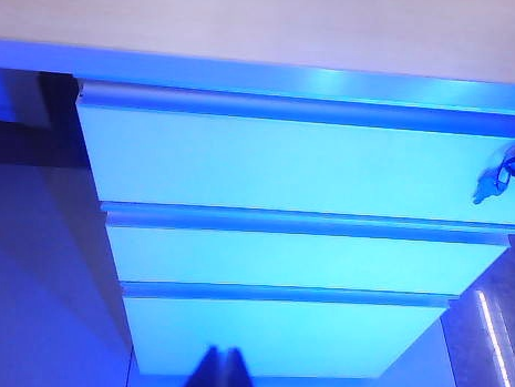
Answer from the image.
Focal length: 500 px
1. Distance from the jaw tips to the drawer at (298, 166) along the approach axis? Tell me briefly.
Something like 0.299 m.
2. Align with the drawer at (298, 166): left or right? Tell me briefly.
That's right.
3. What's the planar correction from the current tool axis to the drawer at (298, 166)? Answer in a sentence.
It's 0.028 m to the right and 0.138 m down in the gripper's frame.
